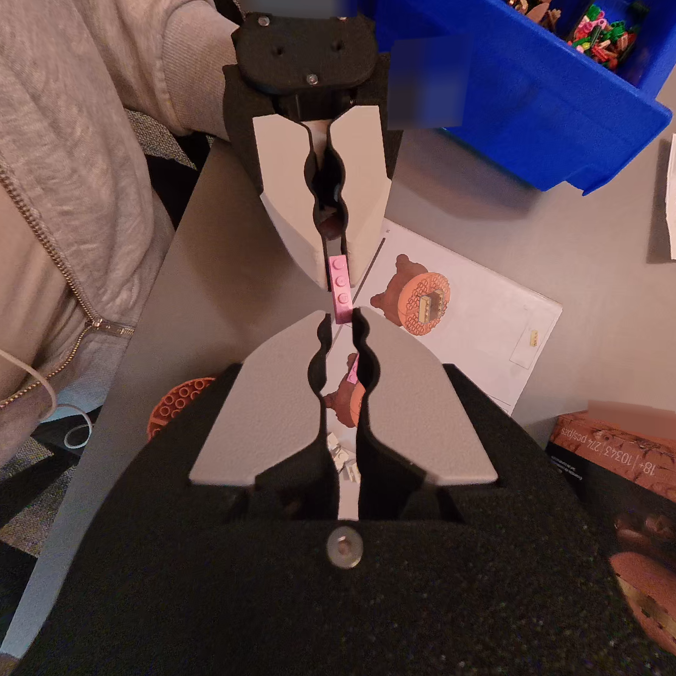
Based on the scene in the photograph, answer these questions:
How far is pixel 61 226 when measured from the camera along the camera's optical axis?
0.184 metres

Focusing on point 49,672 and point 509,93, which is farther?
point 509,93

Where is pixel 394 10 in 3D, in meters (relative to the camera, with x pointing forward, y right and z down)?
(0.190, 0.036, -0.207)

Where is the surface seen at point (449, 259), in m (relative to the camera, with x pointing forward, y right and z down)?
(0.262, 0.098, -0.069)

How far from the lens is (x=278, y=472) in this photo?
0.066 meters

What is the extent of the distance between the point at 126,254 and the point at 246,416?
22.3 centimetres

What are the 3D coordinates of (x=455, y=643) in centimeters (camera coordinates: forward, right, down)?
(4.0, 1.6, 4.0)

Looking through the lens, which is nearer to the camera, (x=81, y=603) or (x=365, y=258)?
(x=81, y=603)

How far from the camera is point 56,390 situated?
0.798ft

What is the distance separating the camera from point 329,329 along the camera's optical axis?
12.0 centimetres

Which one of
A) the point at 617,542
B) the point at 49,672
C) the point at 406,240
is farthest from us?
the point at 406,240

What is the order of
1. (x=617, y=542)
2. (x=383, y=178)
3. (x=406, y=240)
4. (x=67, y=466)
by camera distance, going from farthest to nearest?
(x=67, y=466) → (x=406, y=240) → (x=617, y=542) → (x=383, y=178)

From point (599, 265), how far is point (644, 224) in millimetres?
55

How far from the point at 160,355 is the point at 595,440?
352 millimetres

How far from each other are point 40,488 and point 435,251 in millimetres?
609

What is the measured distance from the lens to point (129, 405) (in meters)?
0.266

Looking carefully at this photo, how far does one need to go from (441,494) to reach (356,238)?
0.378ft

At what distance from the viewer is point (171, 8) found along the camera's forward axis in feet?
0.648

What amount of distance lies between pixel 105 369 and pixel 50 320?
2.74 inches

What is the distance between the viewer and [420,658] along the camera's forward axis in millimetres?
39

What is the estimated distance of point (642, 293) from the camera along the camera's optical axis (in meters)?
0.262

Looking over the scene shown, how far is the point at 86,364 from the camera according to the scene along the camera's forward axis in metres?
0.247
